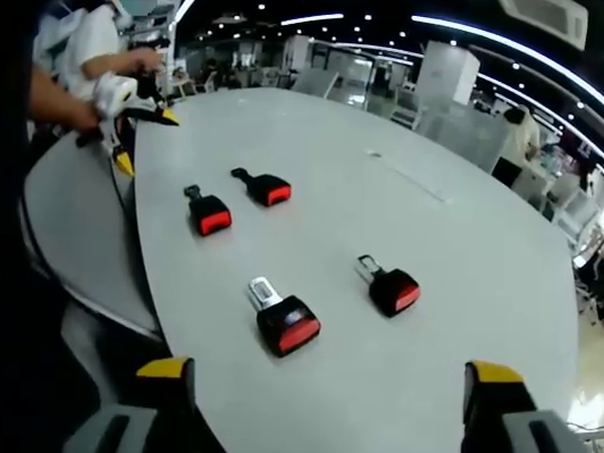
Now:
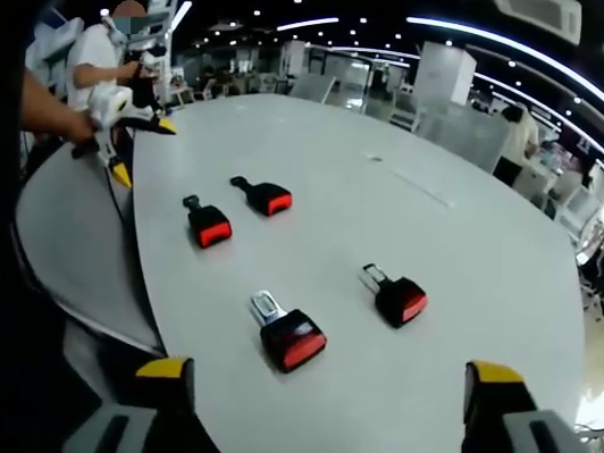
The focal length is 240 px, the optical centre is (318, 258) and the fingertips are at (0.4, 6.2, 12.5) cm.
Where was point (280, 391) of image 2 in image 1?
[276, 376]
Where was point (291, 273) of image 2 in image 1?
[288, 261]
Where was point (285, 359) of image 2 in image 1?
[280, 343]
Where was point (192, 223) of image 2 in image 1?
[193, 211]
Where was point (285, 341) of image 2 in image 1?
[280, 326]
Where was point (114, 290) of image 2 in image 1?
[114, 274]
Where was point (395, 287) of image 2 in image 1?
[389, 278]
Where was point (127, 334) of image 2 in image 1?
[126, 317]
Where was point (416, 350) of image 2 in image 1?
[410, 341]
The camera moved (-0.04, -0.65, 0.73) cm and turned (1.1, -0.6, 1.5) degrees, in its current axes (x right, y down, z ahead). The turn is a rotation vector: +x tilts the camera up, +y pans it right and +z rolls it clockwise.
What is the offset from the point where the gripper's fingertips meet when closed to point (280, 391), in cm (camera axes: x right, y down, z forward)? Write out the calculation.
Same point in image 1: (276, 376)
Lens distortion: too large to triangulate
Depth by eye ≈ 18.7 cm
Right of the camera ≈ -3.3 cm
Down from the camera ≈ 11.7 cm
From the fingertips = (right, down, depth) - fingertips = (-3.3, 11.7, 18.7) - (0.4, 6.2, 12.5) = (-3.7, 5.5, 6.2) cm
Is that point where the fingertips would close? no
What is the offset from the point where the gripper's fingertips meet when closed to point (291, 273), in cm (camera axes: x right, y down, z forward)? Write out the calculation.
Same point in image 1: (288, 261)
Lens distortion: small
Corrected for the turn = (288, 261) rotated by (-1.1, 0.6, -1.5) degrees = (291, 266)
Shift in y = 266 - 273 = -7 px, too small to triangulate
Depth by eye ≈ 28.8 cm
Right of the camera = (x - centre x) * depth / focal length = (291 - 318) * 28.8 / 240 = -3.2 cm
Down from the camera = (y - centre y) * depth / focal length = (273 - 258) * 28.8 / 240 = 1.8 cm
From the fingertips = (right, down, depth) - fingertips = (-3.2, 1.8, 28.8) - (0.4, 6.2, 12.5) = (-3.6, -4.4, 16.3) cm
Is that point where the fingertips would close? no
